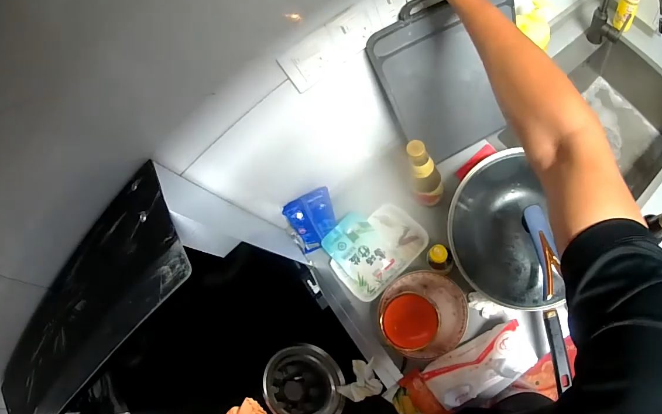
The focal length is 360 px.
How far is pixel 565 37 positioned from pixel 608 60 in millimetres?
202

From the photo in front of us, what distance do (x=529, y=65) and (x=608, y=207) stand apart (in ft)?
0.580

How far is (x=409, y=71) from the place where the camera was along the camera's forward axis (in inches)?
23.05

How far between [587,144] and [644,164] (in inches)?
35.00

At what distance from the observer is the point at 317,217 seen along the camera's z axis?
2.659 feet

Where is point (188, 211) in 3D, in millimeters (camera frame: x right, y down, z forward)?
(-224, 8, 533)

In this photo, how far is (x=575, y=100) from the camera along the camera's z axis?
0.889 ft

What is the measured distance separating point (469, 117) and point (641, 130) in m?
0.641

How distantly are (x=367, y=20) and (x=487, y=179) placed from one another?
17.45 inches

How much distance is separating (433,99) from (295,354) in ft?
2.138

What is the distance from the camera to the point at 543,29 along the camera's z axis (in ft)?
1.991

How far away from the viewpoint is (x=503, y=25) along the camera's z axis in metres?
0.340

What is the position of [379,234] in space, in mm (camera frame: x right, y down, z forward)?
(109, 62, 805)

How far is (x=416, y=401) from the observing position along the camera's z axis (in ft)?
2.136

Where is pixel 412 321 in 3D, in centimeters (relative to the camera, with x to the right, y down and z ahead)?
(14.9, 21.6, 64.0)

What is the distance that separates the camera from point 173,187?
52.0 cm

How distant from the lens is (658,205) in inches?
43.72

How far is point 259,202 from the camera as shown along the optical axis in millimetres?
753
